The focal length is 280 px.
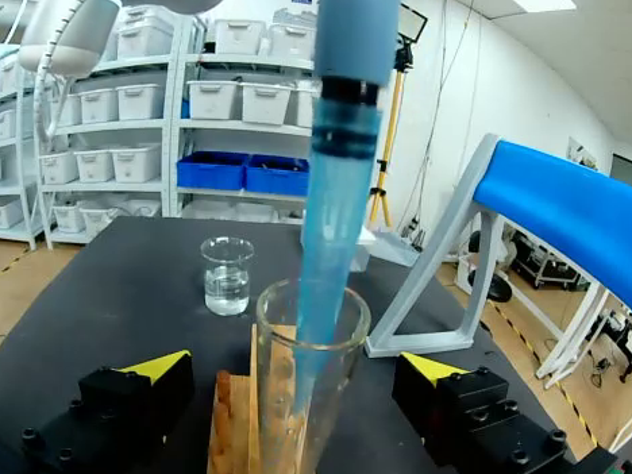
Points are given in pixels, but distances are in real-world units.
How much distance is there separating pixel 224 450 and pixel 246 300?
207 mm

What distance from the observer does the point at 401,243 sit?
0.575 meters

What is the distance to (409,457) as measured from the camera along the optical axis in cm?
18.9

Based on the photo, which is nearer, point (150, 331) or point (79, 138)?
point (150, 331)

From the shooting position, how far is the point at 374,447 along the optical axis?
199mm

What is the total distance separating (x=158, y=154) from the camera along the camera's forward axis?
67.10 inches

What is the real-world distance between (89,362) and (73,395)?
1.87 inches

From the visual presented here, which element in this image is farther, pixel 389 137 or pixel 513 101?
pixel 513 101

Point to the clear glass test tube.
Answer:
(293,413)

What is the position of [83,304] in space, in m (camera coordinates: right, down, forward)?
(-0.314, 0.087, 0.283)

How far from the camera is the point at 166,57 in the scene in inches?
50.30

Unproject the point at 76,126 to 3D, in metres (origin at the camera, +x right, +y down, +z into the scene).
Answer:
(-1.575, -0.787, 1.294)

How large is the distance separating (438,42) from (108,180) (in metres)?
2.912

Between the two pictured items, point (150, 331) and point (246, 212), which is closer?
point (150, 331)

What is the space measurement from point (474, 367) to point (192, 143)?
2228 millimetres

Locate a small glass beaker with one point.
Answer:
[226, 277]

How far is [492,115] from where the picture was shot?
2.324 meters

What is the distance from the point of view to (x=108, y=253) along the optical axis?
41.1 cm

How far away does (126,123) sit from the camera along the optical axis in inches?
54.59
